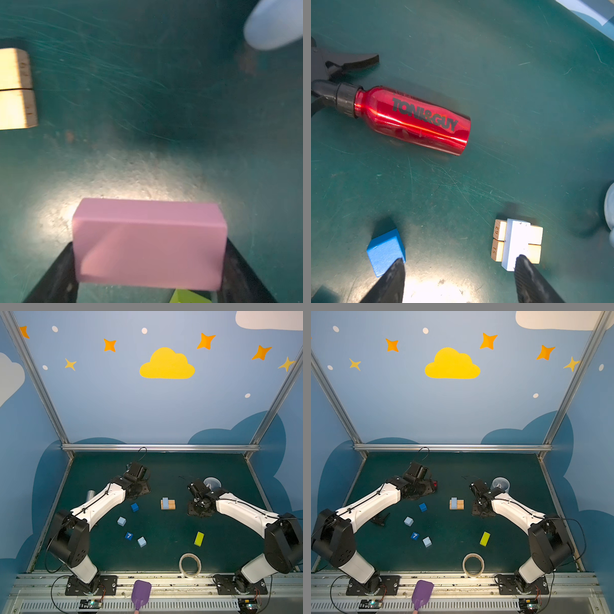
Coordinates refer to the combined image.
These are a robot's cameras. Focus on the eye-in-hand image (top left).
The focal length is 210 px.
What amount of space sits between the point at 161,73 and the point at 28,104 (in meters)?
0.096

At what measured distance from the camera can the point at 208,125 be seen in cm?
15.0

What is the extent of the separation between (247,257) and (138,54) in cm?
16.4

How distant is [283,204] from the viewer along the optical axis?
0.532 ft

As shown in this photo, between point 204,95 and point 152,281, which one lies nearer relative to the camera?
point 152,281

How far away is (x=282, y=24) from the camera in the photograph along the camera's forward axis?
0.084m

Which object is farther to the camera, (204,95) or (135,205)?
(204,95)

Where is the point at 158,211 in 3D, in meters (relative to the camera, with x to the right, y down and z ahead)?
(0.003, 0.022, 0.088)

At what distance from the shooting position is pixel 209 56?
140mm

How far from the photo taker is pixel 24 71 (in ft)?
0.450

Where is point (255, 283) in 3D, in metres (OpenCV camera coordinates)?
(0.037, 0.044, 0.082)

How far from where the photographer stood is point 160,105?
0.485ft

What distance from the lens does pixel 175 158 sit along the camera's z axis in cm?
15.6

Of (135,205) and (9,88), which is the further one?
(9,88)

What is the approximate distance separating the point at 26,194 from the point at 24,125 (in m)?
0.057

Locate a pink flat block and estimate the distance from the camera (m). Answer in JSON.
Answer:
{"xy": [149, 244], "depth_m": 0.086}

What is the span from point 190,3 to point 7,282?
25.3cm

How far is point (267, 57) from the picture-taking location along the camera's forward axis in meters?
0.139
